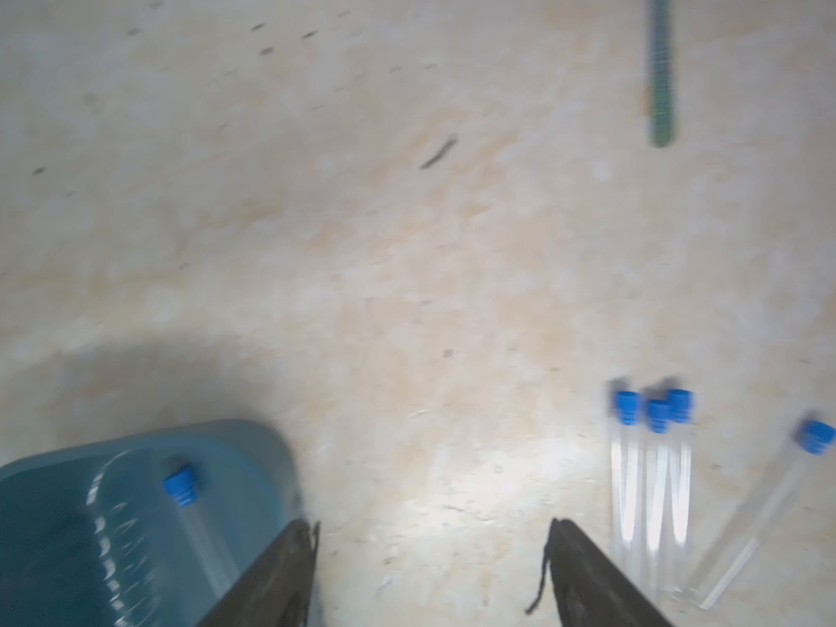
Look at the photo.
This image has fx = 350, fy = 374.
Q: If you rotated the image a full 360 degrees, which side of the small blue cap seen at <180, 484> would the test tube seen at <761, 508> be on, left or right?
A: right
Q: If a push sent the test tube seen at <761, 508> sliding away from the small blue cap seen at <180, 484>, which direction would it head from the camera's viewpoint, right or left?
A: right
